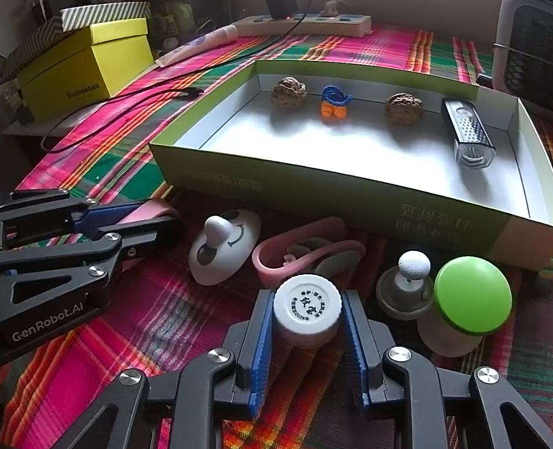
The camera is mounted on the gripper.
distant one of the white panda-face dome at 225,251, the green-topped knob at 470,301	the white panda-face dome
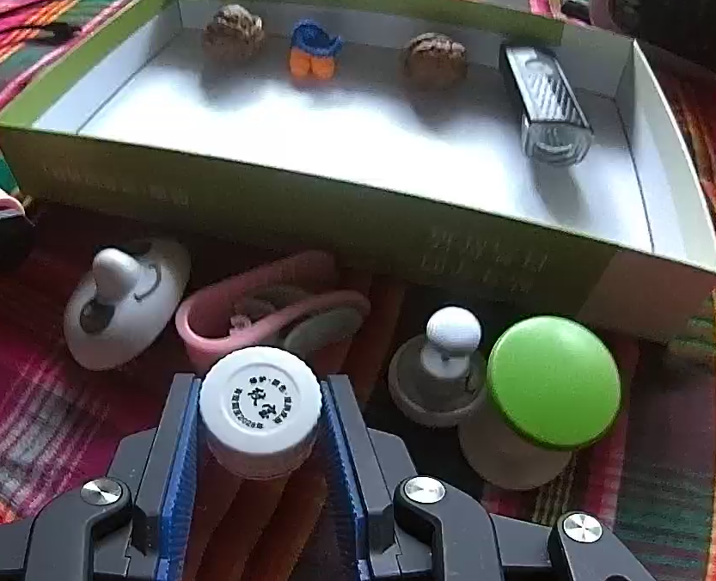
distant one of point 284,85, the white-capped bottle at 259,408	point 284,85
